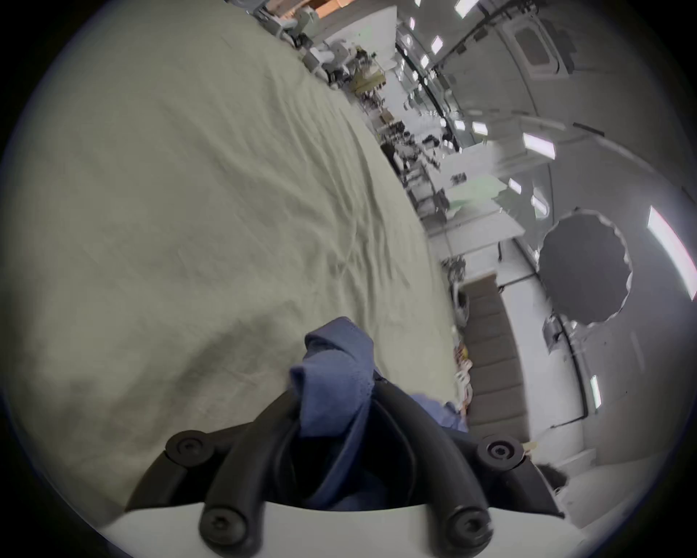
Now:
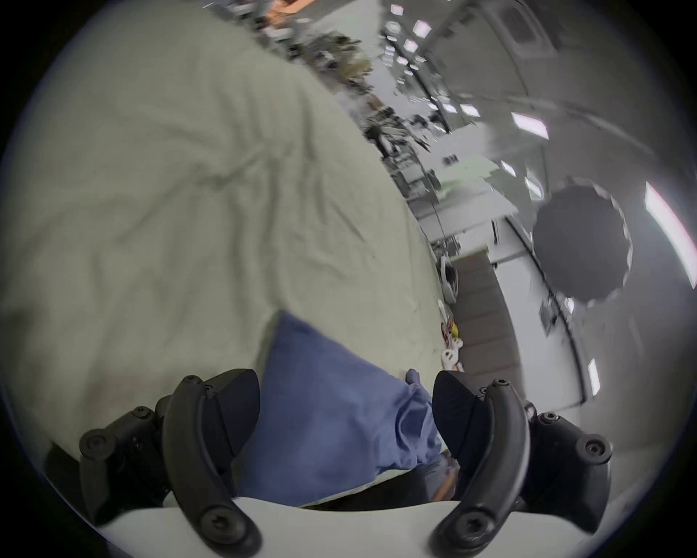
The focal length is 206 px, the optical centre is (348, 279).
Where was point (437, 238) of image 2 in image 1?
[445, 257]
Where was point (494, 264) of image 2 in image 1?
[501, 287]
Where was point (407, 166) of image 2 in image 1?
[418, 184]
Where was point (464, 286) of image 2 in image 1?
[474, 311]
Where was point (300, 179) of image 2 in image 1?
[375, 245]
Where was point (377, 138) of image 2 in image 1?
[391, 156]
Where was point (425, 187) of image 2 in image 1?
[434, 206]
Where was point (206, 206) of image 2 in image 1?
[341, 296]
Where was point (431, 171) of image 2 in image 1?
[442, 190]
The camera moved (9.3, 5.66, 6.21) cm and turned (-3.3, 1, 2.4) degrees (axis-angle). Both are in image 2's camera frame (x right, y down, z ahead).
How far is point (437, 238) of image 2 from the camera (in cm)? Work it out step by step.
Same point in image 1: (445, 257)
Lens distortion: too large to triangulate
Depth by eye ≈ 288.2 cm
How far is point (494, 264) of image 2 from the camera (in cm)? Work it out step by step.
Same point in image 1: (501, 287)
Lens distortion: too large to triangulate
Depth by eye ≈ 150.3 cm
